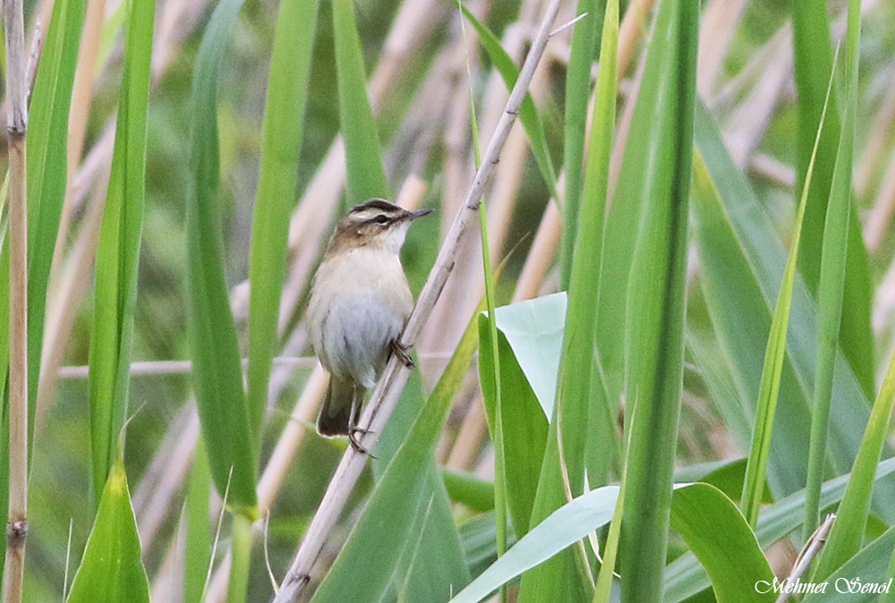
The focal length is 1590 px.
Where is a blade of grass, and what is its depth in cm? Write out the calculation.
Location: (493, 338)
Edges: (457, 3), (502, 598)
Size in the image = √((502 − 457)² + (598 − 3)²) = 597 px
Physical size ≈ 24.0 cm
Depth = focal length × physical size ÷ size in the image = 1590 × 24.0 ÷ 597 = 63.9 cm
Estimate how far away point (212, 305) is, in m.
0.68
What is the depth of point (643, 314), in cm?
60.8
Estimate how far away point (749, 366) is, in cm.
69.6
